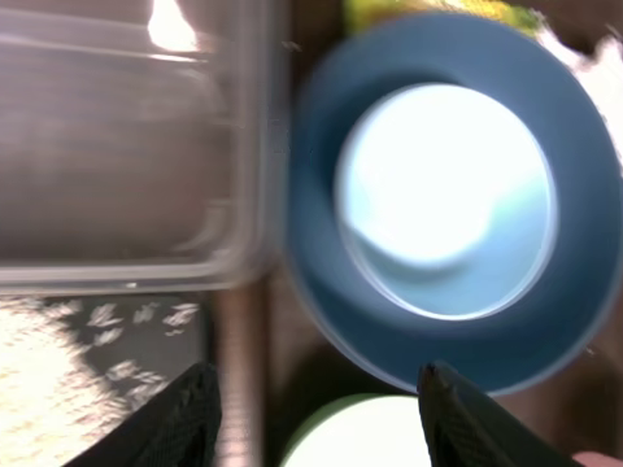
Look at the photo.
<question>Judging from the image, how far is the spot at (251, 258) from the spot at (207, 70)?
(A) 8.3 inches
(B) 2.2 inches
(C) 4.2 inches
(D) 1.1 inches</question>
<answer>C</answer>
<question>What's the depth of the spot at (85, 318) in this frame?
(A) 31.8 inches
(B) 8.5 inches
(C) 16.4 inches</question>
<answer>B</answer>
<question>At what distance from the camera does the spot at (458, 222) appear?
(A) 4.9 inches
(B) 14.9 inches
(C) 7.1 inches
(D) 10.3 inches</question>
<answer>D</answer>
